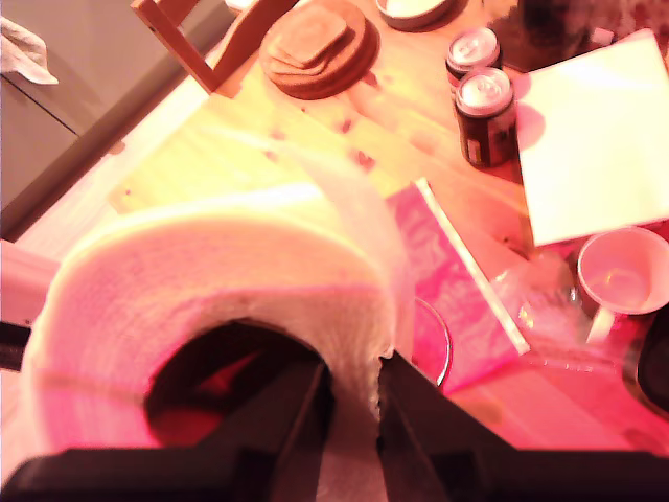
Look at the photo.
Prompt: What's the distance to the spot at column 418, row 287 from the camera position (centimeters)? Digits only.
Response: 56.9

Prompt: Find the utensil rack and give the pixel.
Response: not found

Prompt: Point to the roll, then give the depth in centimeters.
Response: column 157, row 272, 11.1 cm

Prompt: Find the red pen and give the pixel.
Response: no red pen in view

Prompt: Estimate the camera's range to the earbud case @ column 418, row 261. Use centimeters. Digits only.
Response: not in this picture

